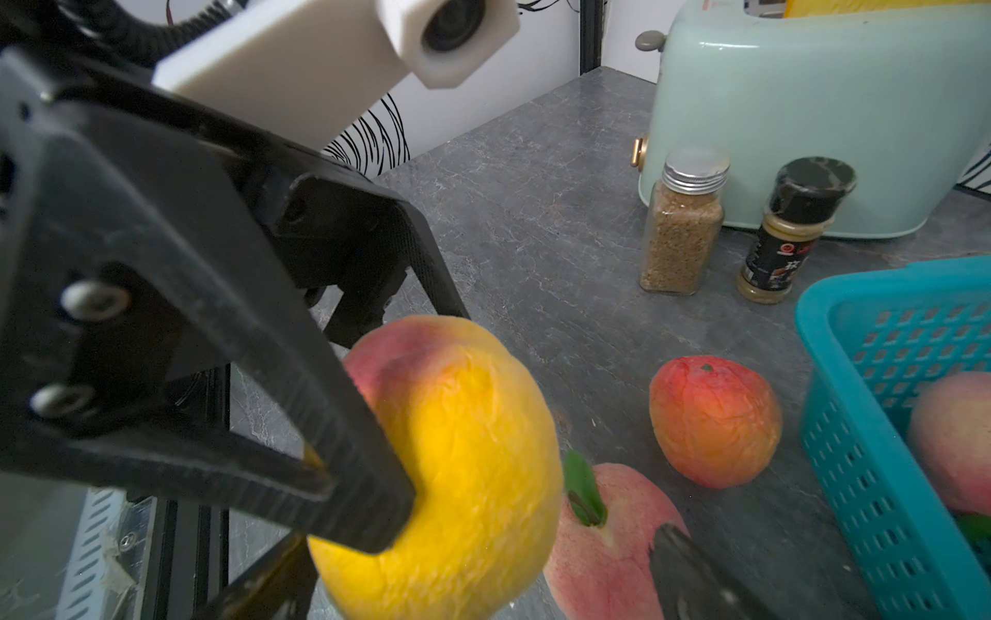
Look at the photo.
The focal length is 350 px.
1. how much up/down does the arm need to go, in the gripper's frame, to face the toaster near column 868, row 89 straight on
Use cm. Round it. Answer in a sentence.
Viewed through the wrist-mounted camera, the toaster near column 868, row 89 is displaced vertically from the gripper's boresight by 11 centimetres up.
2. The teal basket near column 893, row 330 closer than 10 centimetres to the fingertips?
no
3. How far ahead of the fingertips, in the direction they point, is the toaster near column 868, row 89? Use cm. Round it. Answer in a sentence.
The forward distance from the fingertips along the approach axis to the toaster near column 868, row 89 is 21 centimetres.
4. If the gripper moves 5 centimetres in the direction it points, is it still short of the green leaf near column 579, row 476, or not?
yes
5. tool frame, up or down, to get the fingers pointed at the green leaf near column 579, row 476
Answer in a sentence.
For pointing at the green leaf near column 579, row 476, the required vertical shift in the gripper's frame is down.
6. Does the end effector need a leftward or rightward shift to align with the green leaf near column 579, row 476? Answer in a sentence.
To grasp the green leaf near column 579, row 476, the jaws have to slide right.
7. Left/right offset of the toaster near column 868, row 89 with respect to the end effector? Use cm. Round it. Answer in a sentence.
The left/right gap between the gripper fingers and the toaster near column 868, row 89 measures 26 centimetres right.
